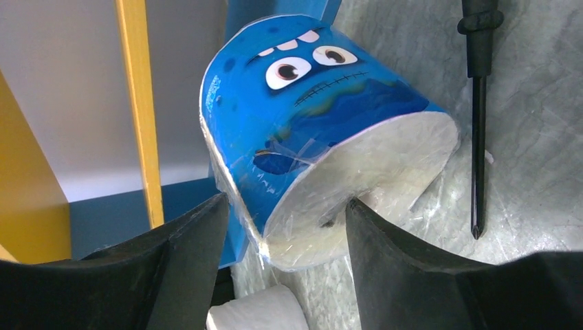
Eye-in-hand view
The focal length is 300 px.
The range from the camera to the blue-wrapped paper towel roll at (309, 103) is 5 inches.
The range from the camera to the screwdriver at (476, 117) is 5 inches.
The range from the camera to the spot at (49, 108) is 18 inches.
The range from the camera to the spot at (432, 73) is 6 inches.
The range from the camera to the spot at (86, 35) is 16 inches.
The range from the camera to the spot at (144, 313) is 3 inches.
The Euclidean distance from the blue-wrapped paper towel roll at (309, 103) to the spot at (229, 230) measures 19 inches.
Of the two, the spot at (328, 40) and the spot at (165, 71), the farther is the spot at (165, 71).
